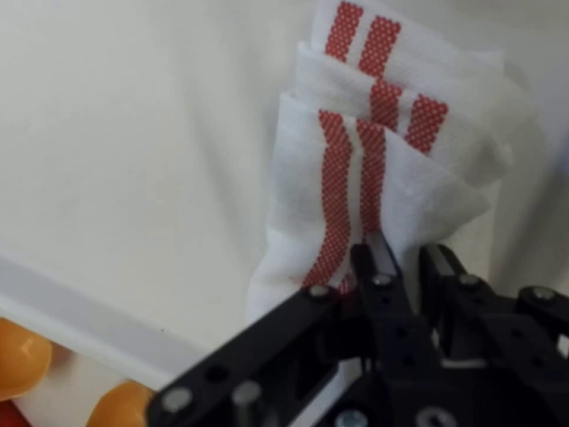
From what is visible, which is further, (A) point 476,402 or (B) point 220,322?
(B) point 220,322

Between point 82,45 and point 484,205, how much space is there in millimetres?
192

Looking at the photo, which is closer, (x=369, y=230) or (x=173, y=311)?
(x=369, y=230)

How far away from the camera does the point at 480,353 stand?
4.03 inches

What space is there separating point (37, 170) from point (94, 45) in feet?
0.246

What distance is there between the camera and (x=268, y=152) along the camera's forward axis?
0.199 meters

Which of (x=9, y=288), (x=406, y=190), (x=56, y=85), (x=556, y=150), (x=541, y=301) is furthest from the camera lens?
(x=9, y=288)

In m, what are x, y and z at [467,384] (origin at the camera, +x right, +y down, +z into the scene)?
(0.038, 0.035, 0.087)

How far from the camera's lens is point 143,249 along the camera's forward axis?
9.17 inches

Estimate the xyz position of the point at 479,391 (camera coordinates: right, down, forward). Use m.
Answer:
(0.040, 0.036, 0.086)

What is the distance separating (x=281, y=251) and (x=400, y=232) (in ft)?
0.153

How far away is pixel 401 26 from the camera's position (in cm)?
13.9

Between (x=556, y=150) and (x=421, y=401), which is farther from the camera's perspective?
(x=556, y=150)

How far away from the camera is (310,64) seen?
0.493 ft

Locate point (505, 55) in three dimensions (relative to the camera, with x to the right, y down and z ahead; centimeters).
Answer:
(8.5, -6.0, 16.1)

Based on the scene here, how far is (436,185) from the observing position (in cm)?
13.4

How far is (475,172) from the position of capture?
0.460 ft

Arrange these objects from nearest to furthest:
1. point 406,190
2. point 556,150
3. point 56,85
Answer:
point 406,190 → point 556,150 → point 56,85

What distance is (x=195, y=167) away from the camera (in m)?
0.212

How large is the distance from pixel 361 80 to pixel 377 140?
21mm

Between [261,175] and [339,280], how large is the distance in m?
0.069

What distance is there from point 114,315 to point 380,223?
0.163 meters

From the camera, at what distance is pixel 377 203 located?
15.0 centimetres
